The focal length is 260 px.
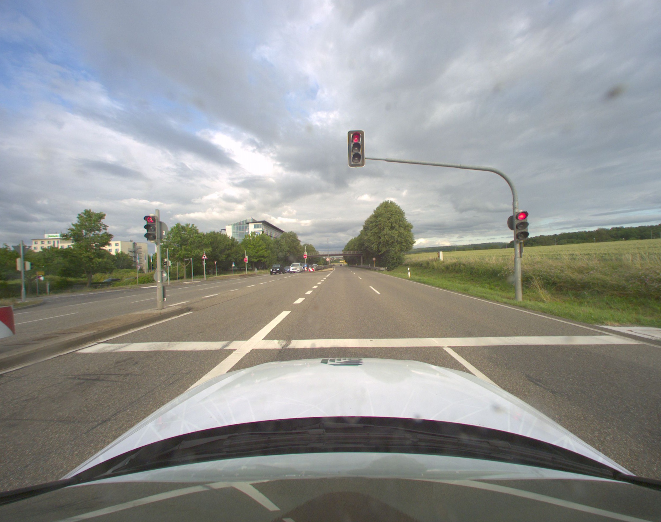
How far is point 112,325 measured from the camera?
20.9 feet

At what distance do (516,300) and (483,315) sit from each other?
311 centimetres

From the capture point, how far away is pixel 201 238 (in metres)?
49.5

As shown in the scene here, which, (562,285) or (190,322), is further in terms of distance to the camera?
(562,285)

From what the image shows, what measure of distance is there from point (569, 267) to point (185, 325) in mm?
15915

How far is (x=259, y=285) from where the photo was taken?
19960 millimetres

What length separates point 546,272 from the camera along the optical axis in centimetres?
1235

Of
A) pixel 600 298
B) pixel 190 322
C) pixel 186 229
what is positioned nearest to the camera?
pixel 190 322

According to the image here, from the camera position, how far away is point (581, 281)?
10.3 m

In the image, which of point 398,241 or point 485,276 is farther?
point 398,241

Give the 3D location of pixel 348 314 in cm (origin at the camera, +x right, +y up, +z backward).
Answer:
(55, -156, -756)

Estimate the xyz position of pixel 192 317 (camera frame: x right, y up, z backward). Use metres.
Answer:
(-4.15, -1.68, -7.84)

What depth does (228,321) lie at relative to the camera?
703cm

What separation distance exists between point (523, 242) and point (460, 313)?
5.24 metres

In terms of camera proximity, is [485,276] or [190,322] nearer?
[190,322]

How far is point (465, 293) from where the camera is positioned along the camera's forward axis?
11758 millimetres

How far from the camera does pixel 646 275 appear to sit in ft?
27.5

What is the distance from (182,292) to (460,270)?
857 inches

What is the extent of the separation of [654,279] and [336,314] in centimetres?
1083

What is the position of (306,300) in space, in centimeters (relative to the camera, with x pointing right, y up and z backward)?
(-94, -162, -1049)

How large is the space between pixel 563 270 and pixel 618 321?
705cm

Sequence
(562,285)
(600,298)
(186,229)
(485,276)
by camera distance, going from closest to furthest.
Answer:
1. (600,298)
2. (562,285)
3. (485,276)
4. (186,229)

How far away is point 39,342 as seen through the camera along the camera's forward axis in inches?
202
